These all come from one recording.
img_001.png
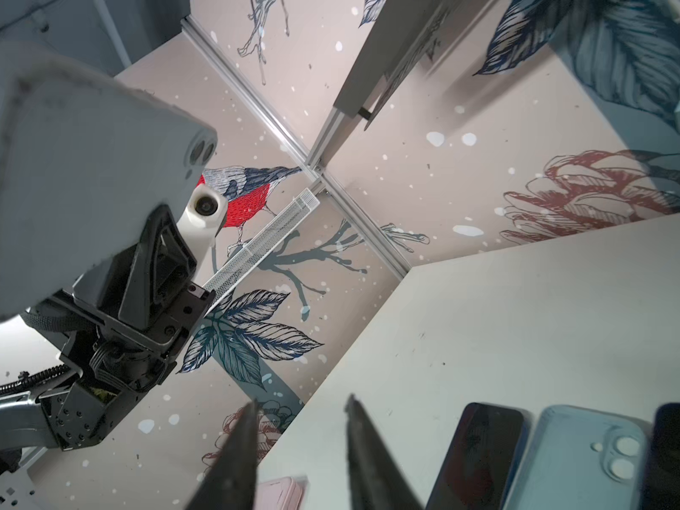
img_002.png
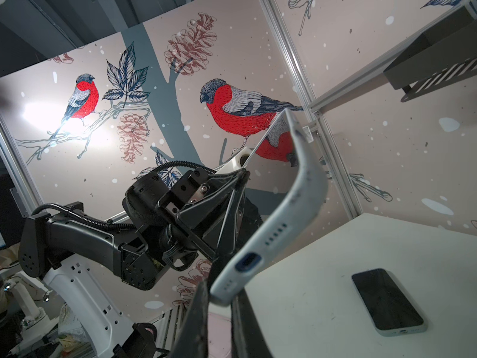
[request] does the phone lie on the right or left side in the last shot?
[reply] Right.
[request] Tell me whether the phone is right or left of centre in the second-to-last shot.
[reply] Right.
